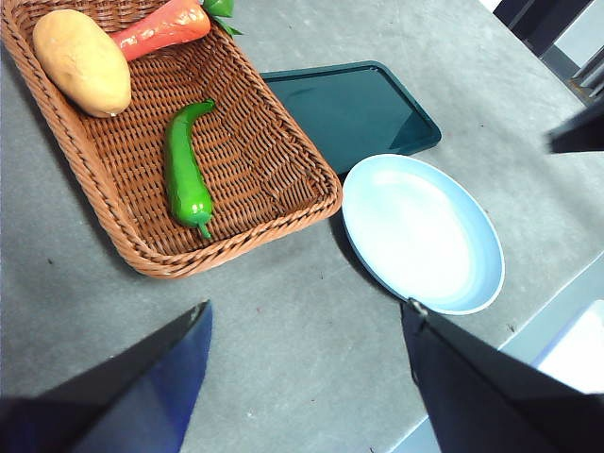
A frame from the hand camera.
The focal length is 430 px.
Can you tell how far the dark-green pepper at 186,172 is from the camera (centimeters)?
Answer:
about 34.8 cm
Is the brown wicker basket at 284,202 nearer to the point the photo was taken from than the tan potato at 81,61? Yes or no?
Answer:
no
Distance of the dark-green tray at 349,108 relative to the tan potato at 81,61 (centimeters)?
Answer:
about 31.6 cm
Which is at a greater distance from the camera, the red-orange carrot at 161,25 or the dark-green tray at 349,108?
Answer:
the dark-green tray
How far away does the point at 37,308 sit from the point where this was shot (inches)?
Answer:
about 11.5 in
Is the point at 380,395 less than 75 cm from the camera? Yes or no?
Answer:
yes
